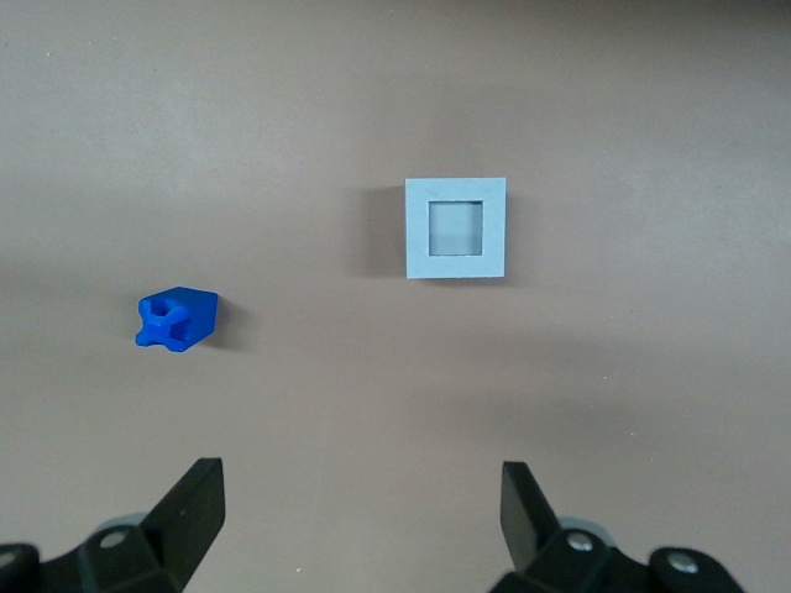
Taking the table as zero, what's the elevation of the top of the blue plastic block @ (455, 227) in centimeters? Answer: The top of the blue plastic block @ (455, 227) is 8 cm above the table.
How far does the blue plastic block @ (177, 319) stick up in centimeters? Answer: In this pose, the height of the blue plastic block @ (177, 319) is 9 cm.
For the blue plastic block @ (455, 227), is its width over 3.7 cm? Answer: yes
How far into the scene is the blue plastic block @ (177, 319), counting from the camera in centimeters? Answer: The blue plastic block @ (177, 319) is at a depth of 44 cm.
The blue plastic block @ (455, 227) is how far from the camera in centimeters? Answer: The z-distance from the camera to the blue plastic block @ (455, 227) is 44 cm.
